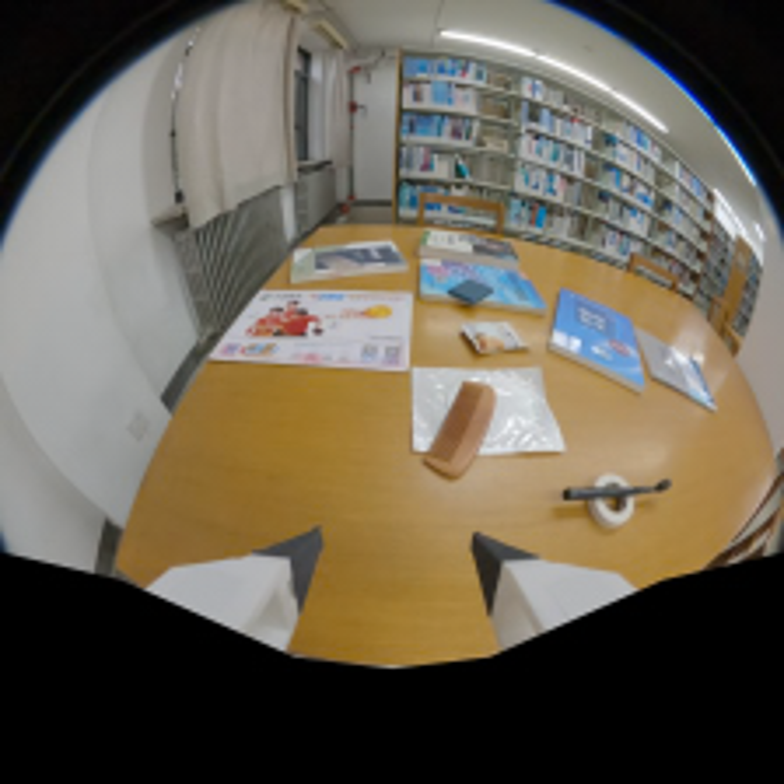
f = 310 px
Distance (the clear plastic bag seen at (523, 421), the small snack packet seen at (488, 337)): 16.5 cm
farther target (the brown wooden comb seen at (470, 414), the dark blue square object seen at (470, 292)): The dark blue square object
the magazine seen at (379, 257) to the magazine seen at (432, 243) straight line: 15.2 cm
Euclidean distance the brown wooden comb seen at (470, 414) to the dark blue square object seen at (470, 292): 30.3 cm
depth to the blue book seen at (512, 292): 58.0 cm
